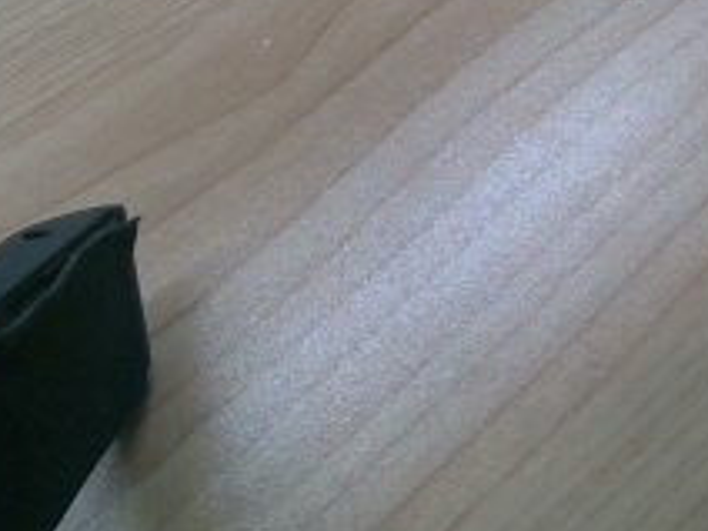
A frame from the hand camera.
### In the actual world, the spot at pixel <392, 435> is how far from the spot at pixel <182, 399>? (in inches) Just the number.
1.1

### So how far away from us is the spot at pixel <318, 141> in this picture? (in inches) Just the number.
4.4

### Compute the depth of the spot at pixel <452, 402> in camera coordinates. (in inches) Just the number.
3.7

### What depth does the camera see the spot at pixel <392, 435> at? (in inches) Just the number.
3.7

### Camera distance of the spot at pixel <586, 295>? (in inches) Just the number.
3.9

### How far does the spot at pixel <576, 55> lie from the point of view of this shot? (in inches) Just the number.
4.4

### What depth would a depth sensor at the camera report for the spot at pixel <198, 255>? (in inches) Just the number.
4.2

